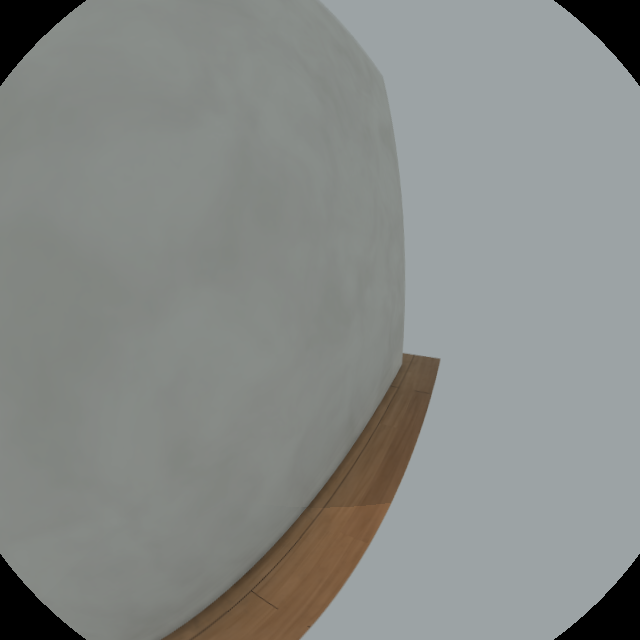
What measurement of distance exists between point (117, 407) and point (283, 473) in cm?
60.5

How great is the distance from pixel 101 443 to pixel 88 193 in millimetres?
402

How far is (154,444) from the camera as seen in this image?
1.100 ft

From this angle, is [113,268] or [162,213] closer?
[113,268]

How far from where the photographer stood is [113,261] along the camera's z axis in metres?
0.264

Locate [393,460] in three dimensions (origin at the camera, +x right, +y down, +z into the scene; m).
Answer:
(0.397, 0.758, 1.094)

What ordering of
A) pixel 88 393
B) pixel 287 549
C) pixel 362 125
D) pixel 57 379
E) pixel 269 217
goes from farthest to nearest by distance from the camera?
pixel 362 125 > pixel 287 549 > pixel 269 217 > pixel 88 393 > pixel 57 379

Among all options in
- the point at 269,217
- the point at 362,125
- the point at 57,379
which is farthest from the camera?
the point at 362,125

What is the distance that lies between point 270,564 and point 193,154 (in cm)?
131.8

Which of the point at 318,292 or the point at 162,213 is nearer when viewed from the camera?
the point at 162,213

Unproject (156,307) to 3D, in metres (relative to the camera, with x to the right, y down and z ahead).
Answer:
(-0.279, -0.021, 0.342)

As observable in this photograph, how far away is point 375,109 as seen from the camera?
1.094 metres

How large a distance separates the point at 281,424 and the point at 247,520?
366 mm

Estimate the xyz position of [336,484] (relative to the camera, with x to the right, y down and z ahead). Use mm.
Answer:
(82, 817, 991)

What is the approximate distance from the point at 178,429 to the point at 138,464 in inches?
4.62

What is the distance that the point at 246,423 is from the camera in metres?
0.548

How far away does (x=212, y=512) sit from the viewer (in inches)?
17.35

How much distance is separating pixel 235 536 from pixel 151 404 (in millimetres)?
561

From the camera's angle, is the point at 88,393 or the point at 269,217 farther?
the point at 269,217

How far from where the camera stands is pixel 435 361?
2.044m

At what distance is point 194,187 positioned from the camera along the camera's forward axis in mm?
361

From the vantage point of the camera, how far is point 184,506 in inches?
14.70

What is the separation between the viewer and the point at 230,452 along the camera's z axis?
503mm
